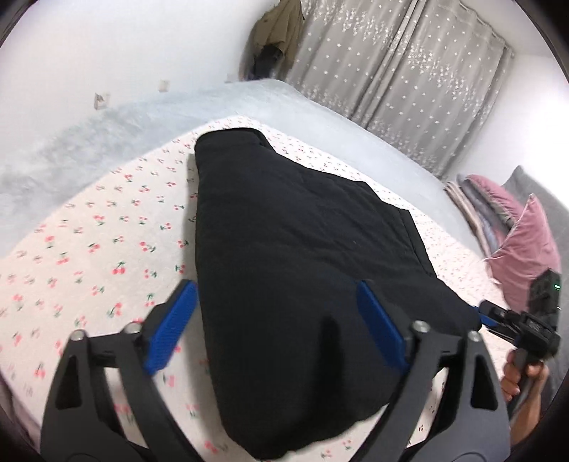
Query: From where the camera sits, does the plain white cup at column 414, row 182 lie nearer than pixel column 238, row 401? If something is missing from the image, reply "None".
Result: None
